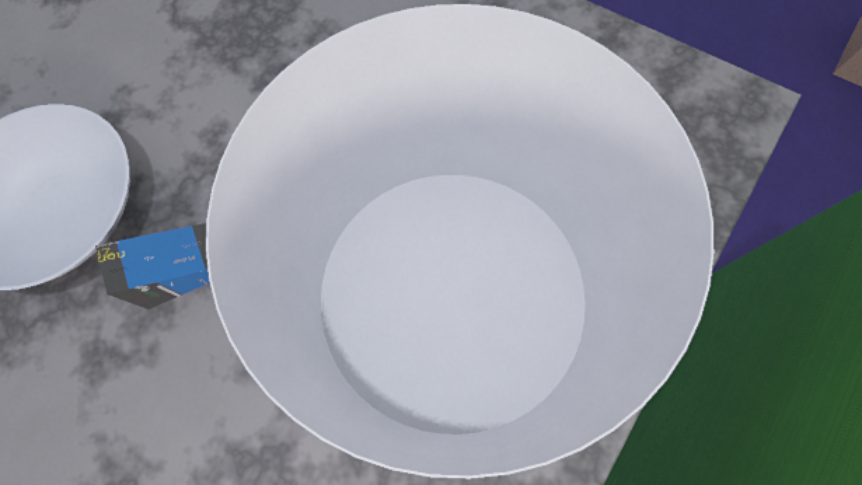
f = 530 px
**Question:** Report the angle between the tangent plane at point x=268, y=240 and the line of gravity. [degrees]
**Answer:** 3

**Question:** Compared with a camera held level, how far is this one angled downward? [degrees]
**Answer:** 71

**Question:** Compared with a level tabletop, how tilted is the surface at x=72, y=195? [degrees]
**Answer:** 0

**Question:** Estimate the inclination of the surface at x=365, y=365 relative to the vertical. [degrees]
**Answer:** 90

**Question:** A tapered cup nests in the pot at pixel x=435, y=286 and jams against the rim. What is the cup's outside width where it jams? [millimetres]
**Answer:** 255

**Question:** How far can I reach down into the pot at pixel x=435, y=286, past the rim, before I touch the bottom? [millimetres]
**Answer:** 205

